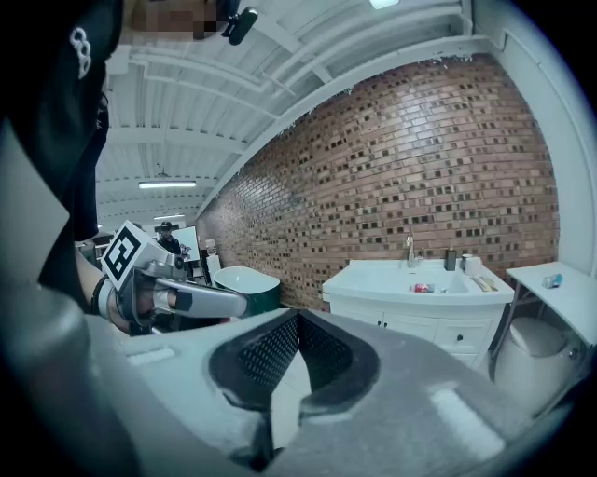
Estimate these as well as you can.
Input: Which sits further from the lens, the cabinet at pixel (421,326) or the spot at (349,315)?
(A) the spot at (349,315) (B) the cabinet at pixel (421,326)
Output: A
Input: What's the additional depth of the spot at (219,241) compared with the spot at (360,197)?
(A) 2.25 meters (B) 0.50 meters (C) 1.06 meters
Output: A
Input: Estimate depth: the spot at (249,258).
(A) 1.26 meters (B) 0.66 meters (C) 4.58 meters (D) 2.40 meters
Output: D
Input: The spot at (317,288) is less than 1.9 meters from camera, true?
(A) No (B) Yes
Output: B
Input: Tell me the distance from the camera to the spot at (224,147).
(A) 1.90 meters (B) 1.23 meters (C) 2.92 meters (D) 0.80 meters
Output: A
